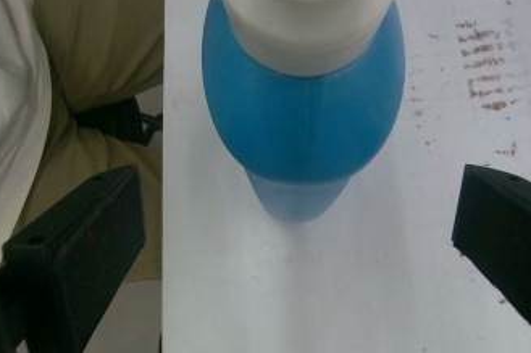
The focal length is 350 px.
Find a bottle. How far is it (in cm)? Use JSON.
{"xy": [302, 44], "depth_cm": 5.8}
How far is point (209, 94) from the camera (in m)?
0.09
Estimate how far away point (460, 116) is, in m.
0.25
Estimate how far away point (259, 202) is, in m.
0.24
